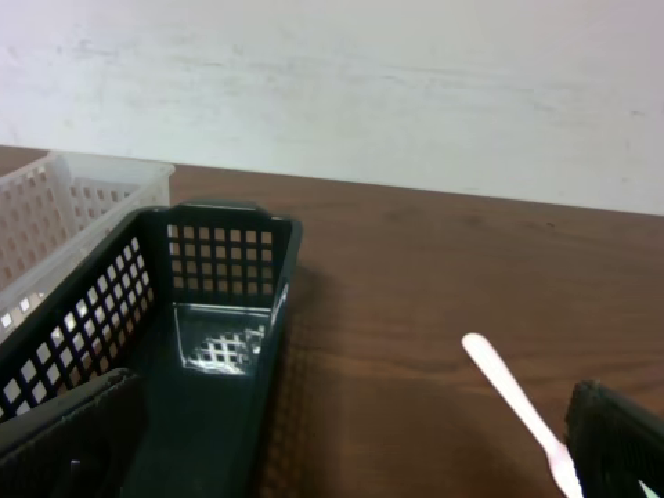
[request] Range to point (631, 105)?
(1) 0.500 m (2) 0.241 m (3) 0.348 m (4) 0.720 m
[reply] 1
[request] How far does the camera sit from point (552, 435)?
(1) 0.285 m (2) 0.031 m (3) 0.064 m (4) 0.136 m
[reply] 1
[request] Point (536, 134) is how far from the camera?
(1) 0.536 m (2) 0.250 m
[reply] 1
